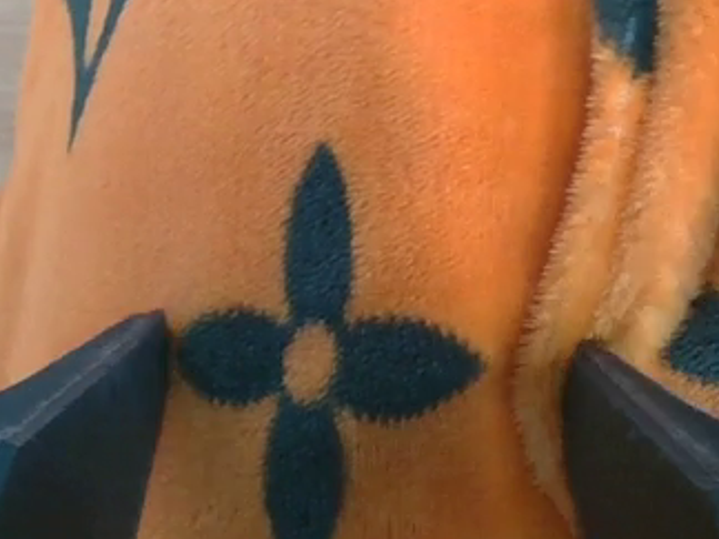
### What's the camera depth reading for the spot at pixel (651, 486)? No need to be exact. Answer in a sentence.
The camera is 106 mm from the spot at pixel (651, 486).

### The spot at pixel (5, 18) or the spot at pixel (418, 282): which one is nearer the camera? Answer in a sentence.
The spot at pixel (418, 282) is the nearer one.

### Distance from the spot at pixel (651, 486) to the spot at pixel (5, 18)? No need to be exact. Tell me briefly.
Just about 238 mm.

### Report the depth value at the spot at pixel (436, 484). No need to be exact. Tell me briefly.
141 mm.

